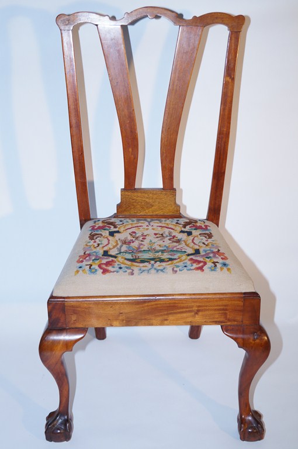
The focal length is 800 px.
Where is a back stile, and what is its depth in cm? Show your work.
Pixel: (75, 126)
Opposite edges: (66, 30), (83, 223)
Size in pixels = √((83 − 66)² + (223 − 30)²) = 194 px
True size ≈ 51.2 cm
Depth = focal length × true size ÷ size in pixels = 800 × 51.2 ÷ 194 = 211.1 cm
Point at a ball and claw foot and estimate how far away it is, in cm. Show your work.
Pixel: (58, 427)
Opposite edges: (57, 410), (59, 442)
Size in pixels = √((59 − 57)² + (442 − 410)²) = 32 px
True size ≈ 7.9 cm
Depth = focal length × true size ÷ size in pixels = 800 × 7.9 ÷ 32 = 197.5 cm
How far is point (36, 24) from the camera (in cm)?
222.2
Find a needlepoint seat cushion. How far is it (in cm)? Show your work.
Pixel: (151, 259)
Opposite edges: (67, 259), (237, 259)
Size in pixels = 237 − 67 = 170 px
True size ≈ 41.0 cm
Depth = focal length × true size ÷ size in pixels = 800 × 41.0 ÷ 170 = 192.9 cm
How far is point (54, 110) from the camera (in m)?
2.31
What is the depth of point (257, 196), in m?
2.45
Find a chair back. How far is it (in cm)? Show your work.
Pixel: (170, 112)
Opposite edges: (149, 7), (151, 216)
Size in pixels = √((151 − 149)² + (216 − 7)²) = 209 px
True size ≈ 54.8 cm
Depth = focal length × true size ÷ size in pixels = 800 × 54.8 ÷ 209 = 209.8 cm
